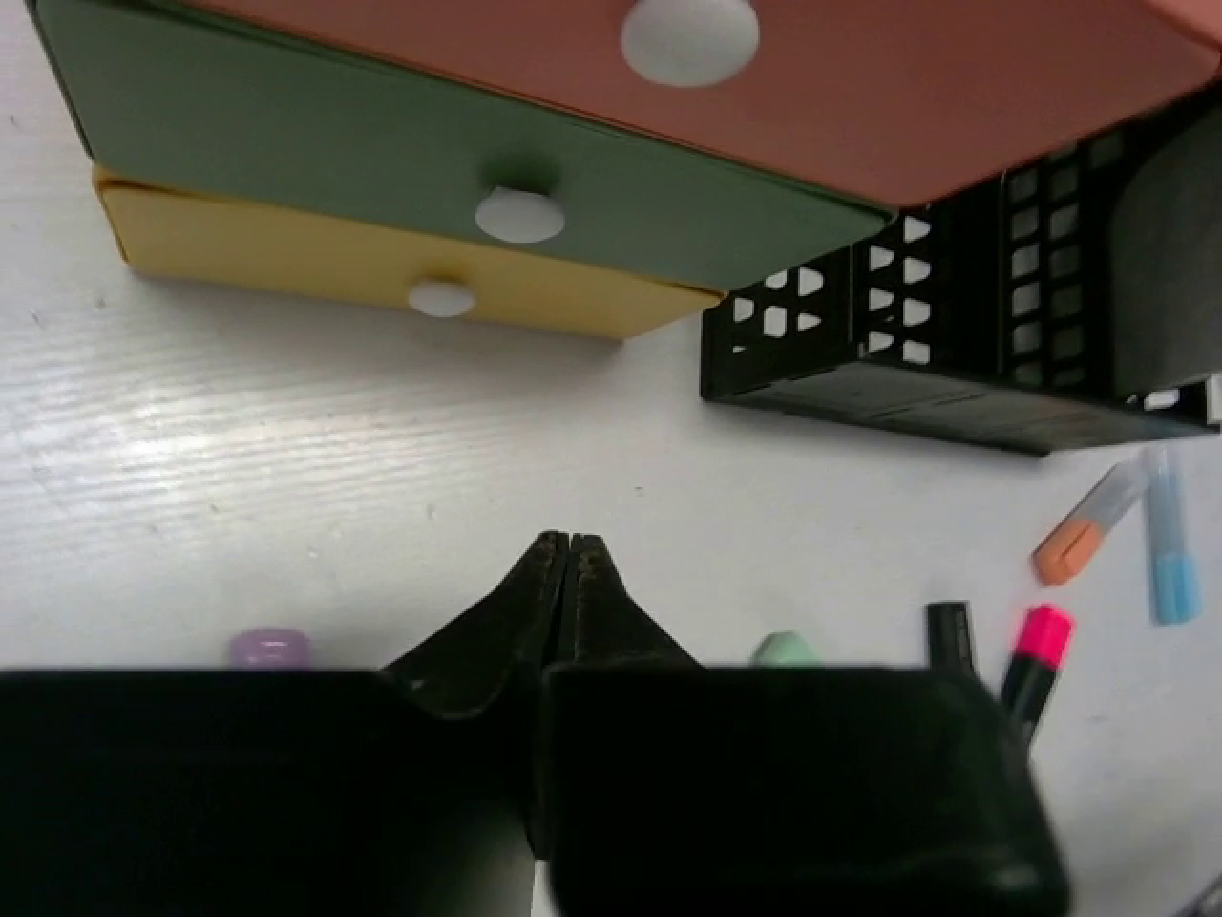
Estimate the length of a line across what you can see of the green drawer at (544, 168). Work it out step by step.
Real span ≈ 18.3 cm
Edges: (59, 76), (873, 231)
Apparent span = √((873 - 59)² + (231 - 76)²) = 829 px
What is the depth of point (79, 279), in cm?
23.5
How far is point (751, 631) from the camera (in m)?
0.342
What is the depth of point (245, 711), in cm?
3.3
